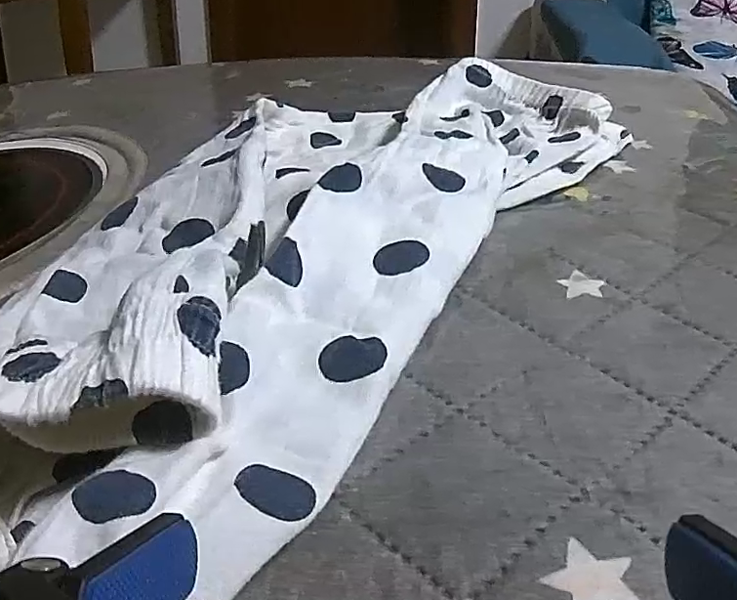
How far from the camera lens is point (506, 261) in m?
0.33

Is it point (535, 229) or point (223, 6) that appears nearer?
point (535, 229)

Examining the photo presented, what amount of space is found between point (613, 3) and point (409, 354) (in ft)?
6.74

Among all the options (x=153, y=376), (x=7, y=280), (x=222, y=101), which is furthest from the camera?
(x=222, y=101)

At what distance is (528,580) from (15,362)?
15.5cm

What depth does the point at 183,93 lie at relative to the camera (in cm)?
59.2

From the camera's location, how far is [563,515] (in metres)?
0.20

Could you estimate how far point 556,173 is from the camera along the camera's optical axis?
1.316ft

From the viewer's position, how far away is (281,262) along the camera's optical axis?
25.9 centimetres

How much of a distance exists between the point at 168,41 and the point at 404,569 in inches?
93.79

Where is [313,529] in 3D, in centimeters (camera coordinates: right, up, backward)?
(-1.6, -6.4, -19.6)

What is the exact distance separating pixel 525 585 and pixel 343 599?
4.8 centimetres

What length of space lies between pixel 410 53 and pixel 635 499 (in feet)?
7.99

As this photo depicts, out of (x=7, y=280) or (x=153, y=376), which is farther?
(x=7, y=280)

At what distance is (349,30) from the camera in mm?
2422

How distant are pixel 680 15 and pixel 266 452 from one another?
2081 mm

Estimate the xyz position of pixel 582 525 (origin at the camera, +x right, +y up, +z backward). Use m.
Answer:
(0.060, -0.064, -0.193)

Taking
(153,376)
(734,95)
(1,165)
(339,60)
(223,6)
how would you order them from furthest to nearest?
(223,6) > (734,95) > (339,60) > (1,165) > (153,376)

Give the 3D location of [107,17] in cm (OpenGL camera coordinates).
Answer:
(-89.9, 96.7, -223.9)

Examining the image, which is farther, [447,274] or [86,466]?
[447,274]

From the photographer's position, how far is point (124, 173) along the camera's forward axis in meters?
0.45

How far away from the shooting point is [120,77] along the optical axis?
0.66m

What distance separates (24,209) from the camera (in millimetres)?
407
